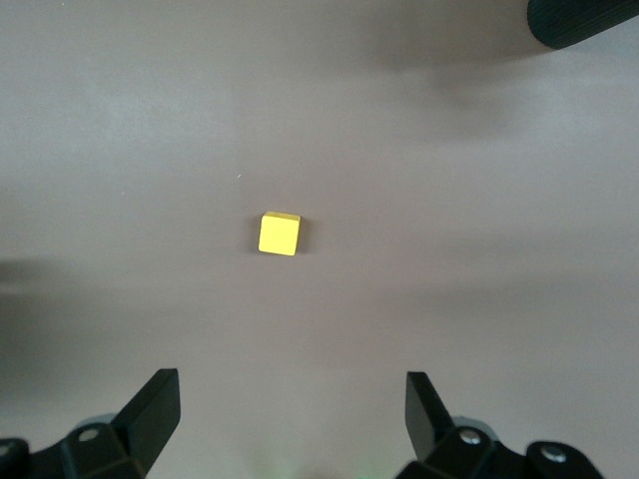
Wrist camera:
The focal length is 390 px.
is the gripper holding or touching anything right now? no, its two black fingers are apart with nothing between them.
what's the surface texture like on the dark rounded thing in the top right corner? it looks covered in fine ridges running along its length.
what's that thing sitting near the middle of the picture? it's a small yellow cube-shaped block.
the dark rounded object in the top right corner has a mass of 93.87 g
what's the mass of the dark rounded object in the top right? 93.87 g
After going 900 millimetres forward, am I still short of the block at (280, 233)? (Y/N) N
is the block at (280, 233) on the gripper's right side
(Y/N) N
